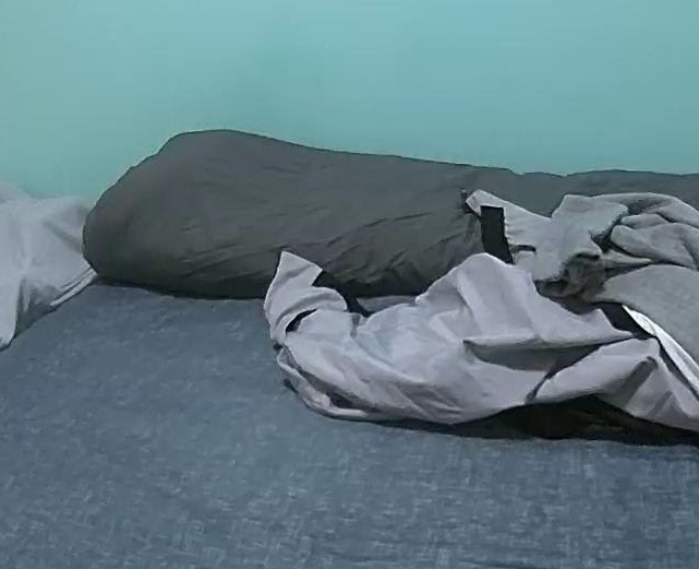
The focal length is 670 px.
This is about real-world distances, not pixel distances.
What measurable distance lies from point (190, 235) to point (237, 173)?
0.139 meters

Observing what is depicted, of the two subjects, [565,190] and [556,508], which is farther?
[565,190]

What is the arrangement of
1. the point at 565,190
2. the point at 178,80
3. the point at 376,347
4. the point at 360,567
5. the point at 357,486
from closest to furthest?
the point at 360,567
the point at 357,486
the point at 376,347
the point at 565,190
the point at 178,80

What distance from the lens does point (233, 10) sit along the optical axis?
128.2cm

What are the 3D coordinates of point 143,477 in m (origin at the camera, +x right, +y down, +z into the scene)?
(-0.239, 0.205, 0.712)

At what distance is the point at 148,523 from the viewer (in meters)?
0.640

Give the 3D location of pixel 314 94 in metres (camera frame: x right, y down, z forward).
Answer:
(-0.080, -0.376, 1.300)

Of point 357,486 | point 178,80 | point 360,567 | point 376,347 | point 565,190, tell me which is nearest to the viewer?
point 360,567

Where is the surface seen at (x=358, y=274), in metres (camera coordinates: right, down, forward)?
(0.013, -0.015, 1.033)

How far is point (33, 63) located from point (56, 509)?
3.824 ft

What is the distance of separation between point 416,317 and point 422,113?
0.532m

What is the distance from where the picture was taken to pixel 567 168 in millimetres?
1221

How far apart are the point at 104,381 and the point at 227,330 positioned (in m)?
0.207

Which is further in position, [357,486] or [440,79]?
[440,79]

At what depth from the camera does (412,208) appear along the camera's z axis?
1.070m

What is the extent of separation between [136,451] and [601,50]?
102.0 centimetres

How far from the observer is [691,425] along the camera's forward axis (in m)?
0.681

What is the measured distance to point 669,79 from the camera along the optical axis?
111.8 cm

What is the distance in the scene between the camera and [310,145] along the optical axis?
1.335 meters

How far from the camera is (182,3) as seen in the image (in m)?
1.301

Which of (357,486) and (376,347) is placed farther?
(376,347)

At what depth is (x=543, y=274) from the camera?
2.590 feet

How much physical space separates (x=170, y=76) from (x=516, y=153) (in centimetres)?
73.6
